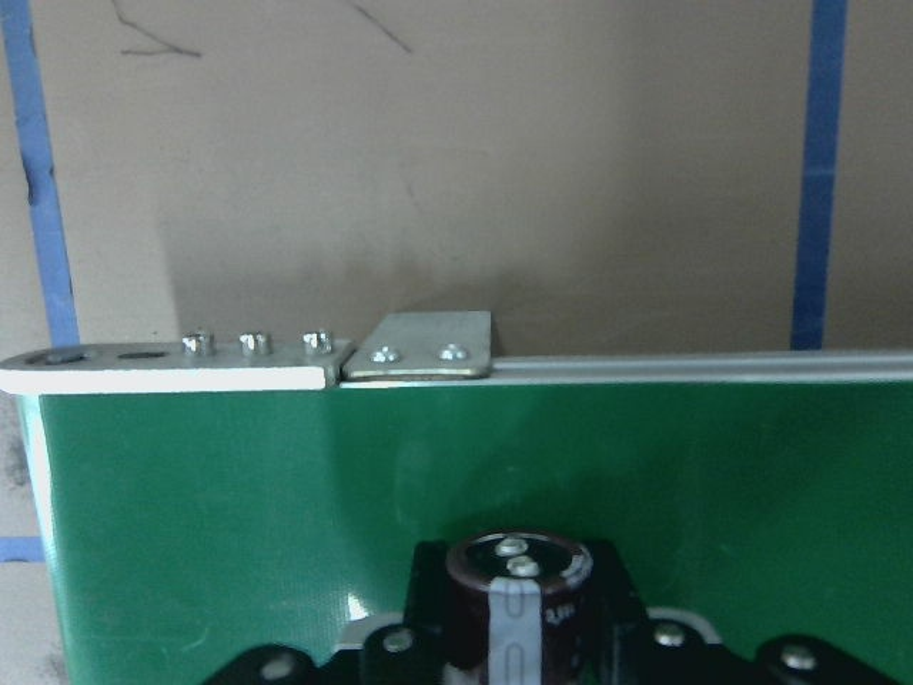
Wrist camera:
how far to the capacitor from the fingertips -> approximately 35 mm
